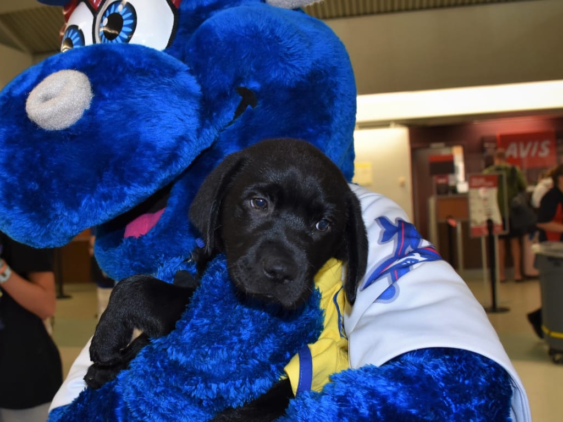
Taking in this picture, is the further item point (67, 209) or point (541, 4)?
point (541, 4)

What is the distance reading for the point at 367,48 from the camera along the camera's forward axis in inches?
351

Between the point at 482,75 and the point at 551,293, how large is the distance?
4.65m

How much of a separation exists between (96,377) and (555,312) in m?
5.25

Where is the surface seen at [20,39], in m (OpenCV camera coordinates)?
(-4.18, -2.75, 9.10)

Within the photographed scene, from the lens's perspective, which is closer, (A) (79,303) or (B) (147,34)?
(B) (147,34)

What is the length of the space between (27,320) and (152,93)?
179cm

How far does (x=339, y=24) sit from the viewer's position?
348 inches

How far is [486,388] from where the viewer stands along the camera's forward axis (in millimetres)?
711

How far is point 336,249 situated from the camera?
101 cm

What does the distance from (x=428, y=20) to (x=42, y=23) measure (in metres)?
5.86

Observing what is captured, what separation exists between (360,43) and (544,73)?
9.19ft

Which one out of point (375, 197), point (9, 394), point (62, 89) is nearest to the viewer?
point (62, 89)

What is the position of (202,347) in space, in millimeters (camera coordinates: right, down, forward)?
(-111, 192, 818)

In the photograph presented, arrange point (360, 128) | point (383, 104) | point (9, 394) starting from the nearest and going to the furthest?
point (9, 394), point (383, 104), point (360, 128)

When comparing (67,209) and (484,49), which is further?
(484,49)

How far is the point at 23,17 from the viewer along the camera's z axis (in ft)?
28.5

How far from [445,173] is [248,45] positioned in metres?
10.4

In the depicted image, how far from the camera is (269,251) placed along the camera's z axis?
0.85 m

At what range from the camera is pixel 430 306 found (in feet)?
2.55

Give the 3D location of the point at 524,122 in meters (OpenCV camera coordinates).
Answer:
(4.79, -1.75, 12.10)

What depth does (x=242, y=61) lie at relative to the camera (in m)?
0.94

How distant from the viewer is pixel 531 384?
489 centimetres
